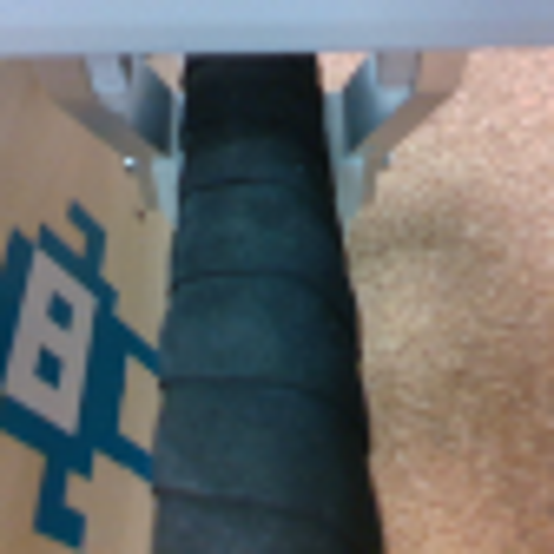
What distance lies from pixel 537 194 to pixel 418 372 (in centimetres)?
9.0

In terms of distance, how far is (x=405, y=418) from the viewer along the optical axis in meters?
0.248

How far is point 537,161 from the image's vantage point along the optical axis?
291mm

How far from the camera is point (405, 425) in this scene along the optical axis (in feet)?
0.810

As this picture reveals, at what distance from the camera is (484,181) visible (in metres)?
0.295

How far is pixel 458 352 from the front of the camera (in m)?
0.255

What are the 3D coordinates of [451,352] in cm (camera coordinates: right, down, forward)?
(6.2, 2.8, 25.6)

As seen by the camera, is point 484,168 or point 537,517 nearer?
point 537,517

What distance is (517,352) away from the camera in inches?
9.68

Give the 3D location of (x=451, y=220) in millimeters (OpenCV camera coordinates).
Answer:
(70, -24, 290)

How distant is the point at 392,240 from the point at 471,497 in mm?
113

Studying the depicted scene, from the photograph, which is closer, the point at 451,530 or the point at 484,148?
the point at 451,530

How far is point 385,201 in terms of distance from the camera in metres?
0.308

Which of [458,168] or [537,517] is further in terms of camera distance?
[458,168]

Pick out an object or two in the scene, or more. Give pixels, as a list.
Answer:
- dark ribbed bar (253, 333)
- drawer (49, 181)

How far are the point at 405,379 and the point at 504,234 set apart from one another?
0.237 feet

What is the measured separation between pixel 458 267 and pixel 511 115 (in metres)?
0.082

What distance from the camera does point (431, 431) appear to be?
24.2cm
